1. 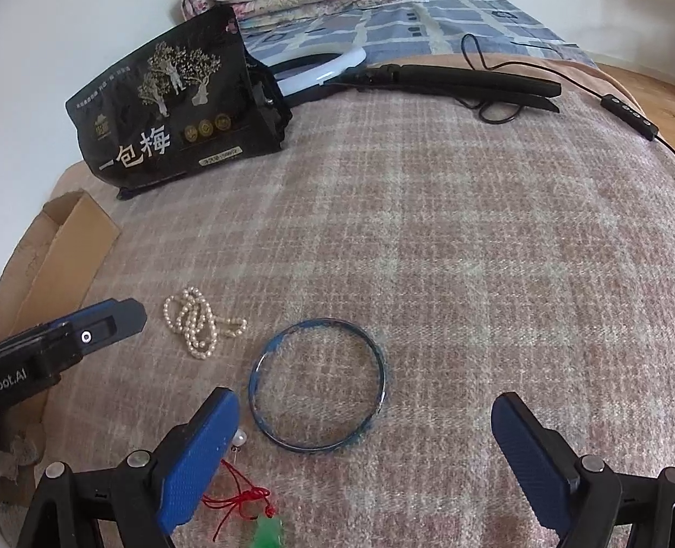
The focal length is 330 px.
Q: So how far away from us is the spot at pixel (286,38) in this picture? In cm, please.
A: 67.0
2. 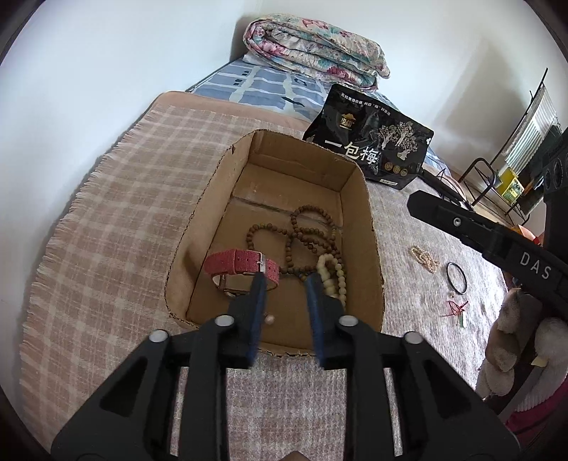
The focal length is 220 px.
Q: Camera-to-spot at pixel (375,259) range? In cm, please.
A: 20.4
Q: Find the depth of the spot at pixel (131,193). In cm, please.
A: 23.3
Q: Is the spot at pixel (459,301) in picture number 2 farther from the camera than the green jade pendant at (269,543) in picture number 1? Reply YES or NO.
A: YES
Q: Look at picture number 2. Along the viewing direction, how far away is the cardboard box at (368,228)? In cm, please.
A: 23.3
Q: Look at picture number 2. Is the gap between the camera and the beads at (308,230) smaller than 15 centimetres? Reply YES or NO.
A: NO
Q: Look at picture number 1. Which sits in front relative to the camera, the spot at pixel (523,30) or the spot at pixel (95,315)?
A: spot at pixel (95,315)
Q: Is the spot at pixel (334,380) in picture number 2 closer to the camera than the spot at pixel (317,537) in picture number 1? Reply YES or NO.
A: NO
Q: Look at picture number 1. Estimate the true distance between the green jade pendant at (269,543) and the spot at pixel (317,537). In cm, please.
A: 2.4
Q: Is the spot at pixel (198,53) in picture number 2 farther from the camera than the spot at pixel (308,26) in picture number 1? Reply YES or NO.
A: NO
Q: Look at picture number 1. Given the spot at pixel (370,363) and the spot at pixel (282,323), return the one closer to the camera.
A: spot at pixel (370,363)
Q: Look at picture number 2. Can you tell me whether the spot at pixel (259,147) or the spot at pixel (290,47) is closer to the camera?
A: spot at pixel (259,147)
